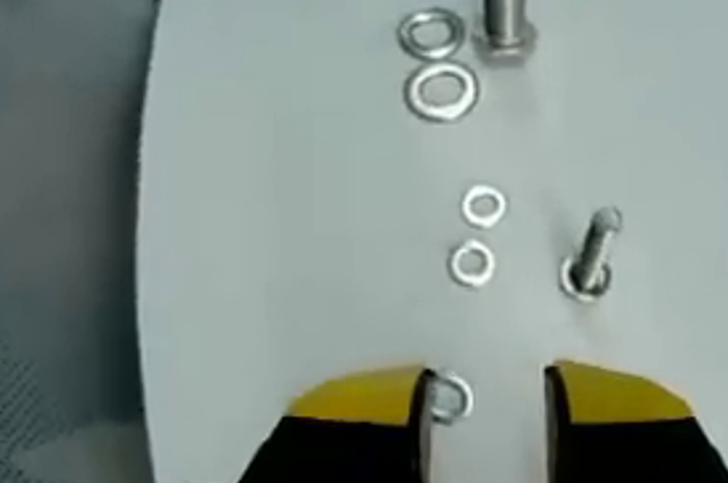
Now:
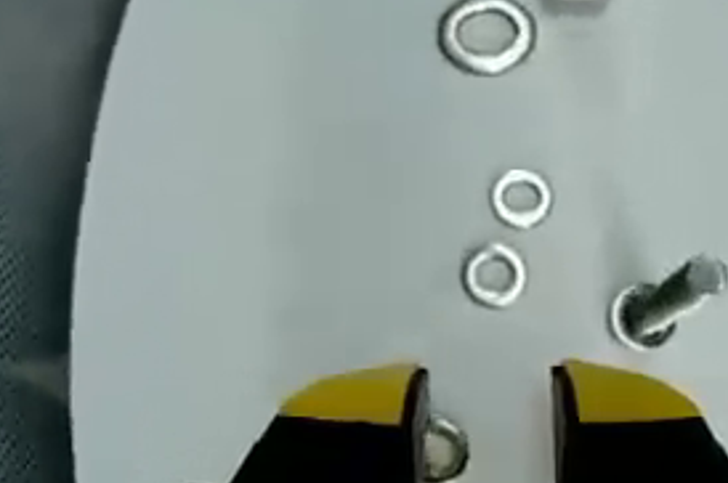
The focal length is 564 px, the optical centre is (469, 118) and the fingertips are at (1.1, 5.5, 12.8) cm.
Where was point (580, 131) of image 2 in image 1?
[524, 157]
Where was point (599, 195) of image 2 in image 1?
[544, 200]
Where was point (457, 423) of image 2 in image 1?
[460, 374]
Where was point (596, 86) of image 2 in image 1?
[532, 120]
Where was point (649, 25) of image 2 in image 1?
[569, 67]
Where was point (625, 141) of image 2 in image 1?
[556, 156]
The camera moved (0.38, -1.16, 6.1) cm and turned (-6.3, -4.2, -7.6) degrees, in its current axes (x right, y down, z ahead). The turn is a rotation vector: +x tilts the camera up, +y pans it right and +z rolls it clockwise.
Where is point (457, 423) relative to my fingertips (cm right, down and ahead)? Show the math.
In image 1: (460, 374)
Lens distortion: large, but it mostly cancels out here
Corrected for the turn = (460, 374) rotated by (6.3, 4.2, 7.6) degrees = (472, 302)
Shift in y = 302 − 423 = -121 px
Pixels from centre = 302 − 118 = 184 px
Depth = (focal length × move down − pixels from centre × move ahead) ÷ shift = (564 × (-1.16) − 184 × 6.1) ÷ (-121) = (-654.24 − 1122.4) ÷ (-121) = -1776.64 ÷ (-121) = 14.7 cm
Right of the camera ≈ -0.3 cm
Down from the camera ≈ 8.9 cm
Offset = (right, down, depth) − fingertips = (-0.3, 8.9, 14.7) − (1.1, 5.5, 12.8) = (-1.4, 3.4, 1.9) cm
Would closing now pinch that exact spot? no
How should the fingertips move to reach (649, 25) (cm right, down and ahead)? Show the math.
In image 1: (569, 67)
Lens distortion: too large to triangulate
Depth ≈ 20.6 cm
Right of the camera ≈ 6.9 cm
Down from the camera ≈ -3.6 cm
Offset = (right, down, depth) − fingertips = (6.9, -3.6, 20.6) − (1.1, 5.5, 12.8) = (5.8, -9.1, 7.8) cm
Would closing now pinch that exact spot? no
